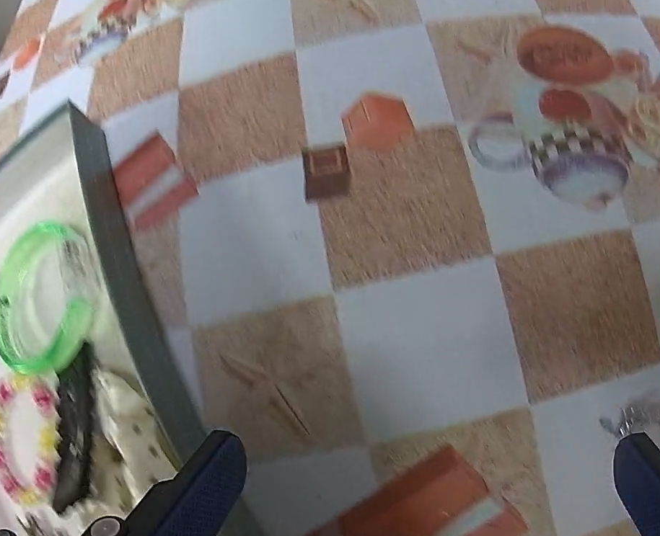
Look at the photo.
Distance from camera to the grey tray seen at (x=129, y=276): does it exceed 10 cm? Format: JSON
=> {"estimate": true}
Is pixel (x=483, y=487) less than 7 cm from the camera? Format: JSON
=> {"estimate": false}
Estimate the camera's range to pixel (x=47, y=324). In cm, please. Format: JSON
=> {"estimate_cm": 20.1}
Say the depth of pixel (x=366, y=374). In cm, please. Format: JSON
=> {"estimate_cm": 17.2}
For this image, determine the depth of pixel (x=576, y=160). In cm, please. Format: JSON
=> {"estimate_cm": 17.4}
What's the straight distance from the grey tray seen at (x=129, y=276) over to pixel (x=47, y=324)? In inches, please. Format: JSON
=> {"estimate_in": 2.6}
